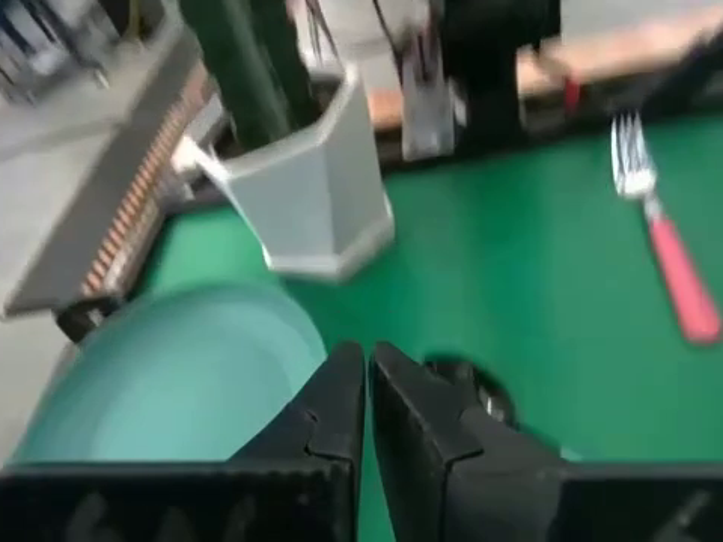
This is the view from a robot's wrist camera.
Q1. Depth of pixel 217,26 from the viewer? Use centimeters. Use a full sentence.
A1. Seen from the camera, pixel 217,26 lies at a depth of 28.6 cm.

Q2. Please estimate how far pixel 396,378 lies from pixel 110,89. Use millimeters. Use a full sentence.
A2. The actual distance between pixel 396,378 and pixel 110,89 is close to 4024 mm.

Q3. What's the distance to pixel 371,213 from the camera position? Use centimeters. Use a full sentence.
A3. Measured from the camera, pixel 371,213 is 42.8 cm away.

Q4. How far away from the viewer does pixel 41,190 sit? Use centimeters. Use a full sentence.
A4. The camera is separated from pixel 41,190 by 269.1 cm.

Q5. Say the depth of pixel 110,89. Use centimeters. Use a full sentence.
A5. The z-distance from the camera to pixel 110,89 is 340.4 cm.

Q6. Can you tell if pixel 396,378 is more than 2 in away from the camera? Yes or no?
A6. Yes.

